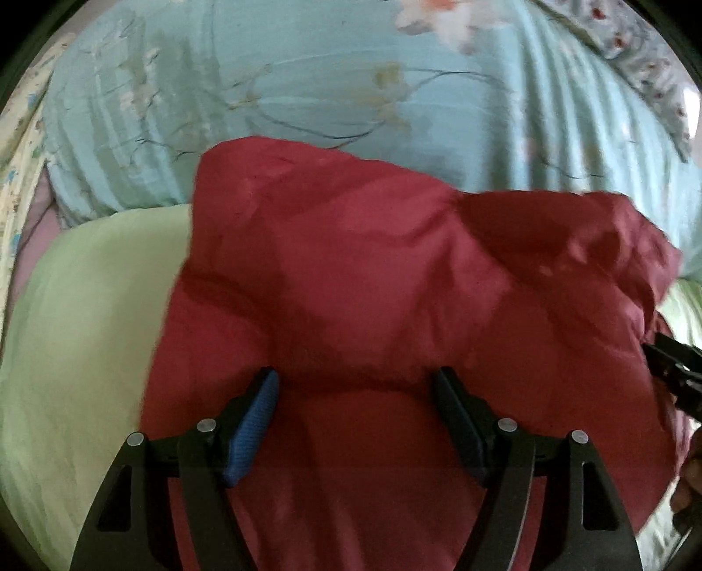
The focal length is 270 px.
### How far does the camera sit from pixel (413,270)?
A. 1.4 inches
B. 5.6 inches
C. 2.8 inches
B

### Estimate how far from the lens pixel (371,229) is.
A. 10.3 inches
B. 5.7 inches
B

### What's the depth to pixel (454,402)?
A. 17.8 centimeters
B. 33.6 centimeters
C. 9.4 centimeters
C

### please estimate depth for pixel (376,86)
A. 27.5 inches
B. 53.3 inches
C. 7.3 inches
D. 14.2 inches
C

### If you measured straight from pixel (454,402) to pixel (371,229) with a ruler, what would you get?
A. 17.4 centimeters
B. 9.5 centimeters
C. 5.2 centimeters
B

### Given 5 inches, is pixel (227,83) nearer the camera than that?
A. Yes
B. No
B

